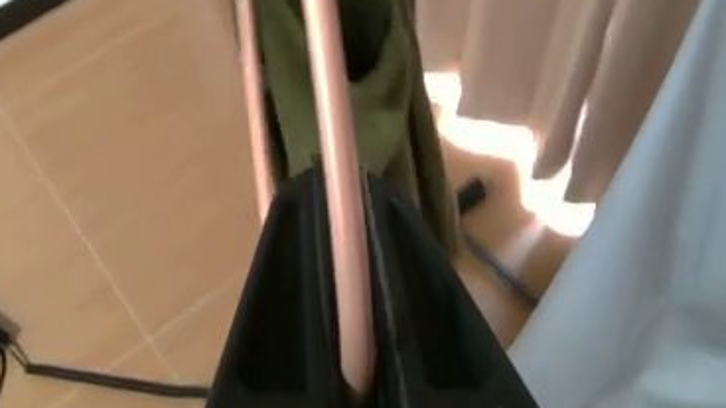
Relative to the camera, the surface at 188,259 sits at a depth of 127.9 centimetres.
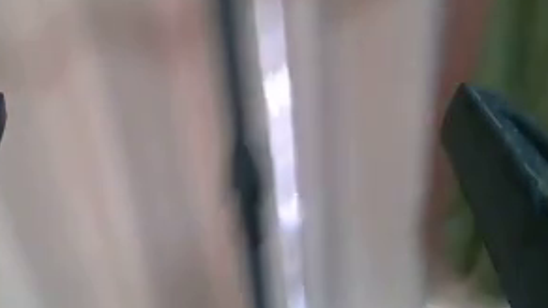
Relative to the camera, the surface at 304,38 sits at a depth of 74.0 centimetres.
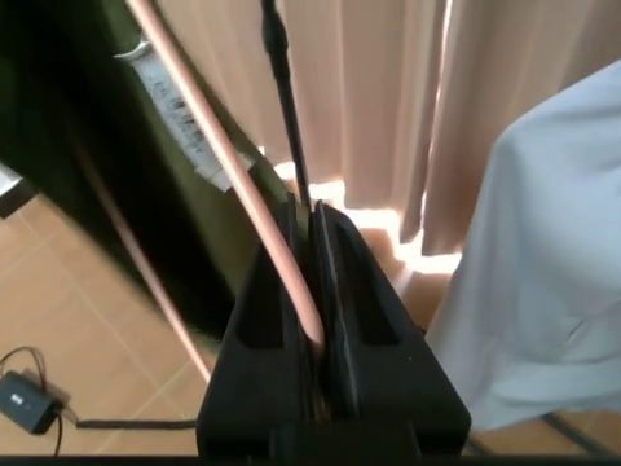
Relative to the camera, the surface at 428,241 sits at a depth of 107.4 centimetres.
